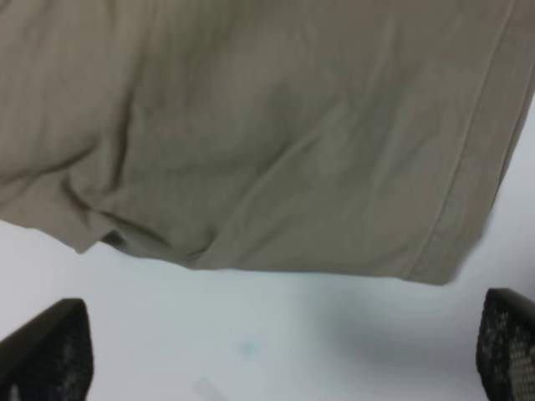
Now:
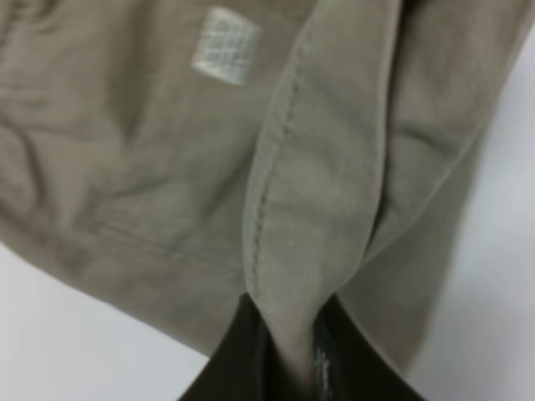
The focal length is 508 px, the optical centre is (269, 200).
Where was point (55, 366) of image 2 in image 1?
[120, 300]
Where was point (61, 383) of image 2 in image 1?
[126, 317]
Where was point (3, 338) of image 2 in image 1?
[69, 270]
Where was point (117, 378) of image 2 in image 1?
[182, 315]
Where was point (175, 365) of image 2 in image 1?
[239, 305]
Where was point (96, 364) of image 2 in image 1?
[160, 300]
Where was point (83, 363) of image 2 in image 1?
[147, 298]
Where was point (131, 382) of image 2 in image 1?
[196, 320]
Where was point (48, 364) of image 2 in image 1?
[114, 298]
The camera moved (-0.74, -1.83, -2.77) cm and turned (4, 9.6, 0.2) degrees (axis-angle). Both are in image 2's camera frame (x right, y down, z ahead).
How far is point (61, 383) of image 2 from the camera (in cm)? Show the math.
Same point in image 1: (126, 317)
Lens distortion: small
With the camera's turn undone = (126, 317) rotated by (-4, -9.6, -0.2) degrees = (25, 365)
Parallax in x = 25 - 61 = -36 px
Pixels from centre = 25 - 269 = -244 px
Depth = (focal length * move right - pixels from centre * move ahead) / parallax = (508 * (-0.74) - (-244) * (-2.77)) / (-36) = (-375.92 - 675.88) / (-36) = -1051.8 / (-36) = 29.2 cm
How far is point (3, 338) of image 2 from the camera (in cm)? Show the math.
Same point in image 1: (69, 270)
Lens distortion: small
With the camera's turn undone = (69, 270) rotated by (-4, -9.6, -0.2) degrees = (-40, 315)
Parallax in x = -40 - 3 = -43 px
Pixels from centre = -40 - 269 = -309 px
Depth = (focal length * move right - pixels from centre * move ahead) / parallax = (508 * (-0.74) - (-309) * (-2.77)) / (-43) = (-375.92 - 855.93) / (-43) = -1231.85 / (-43) = 28.6 cm
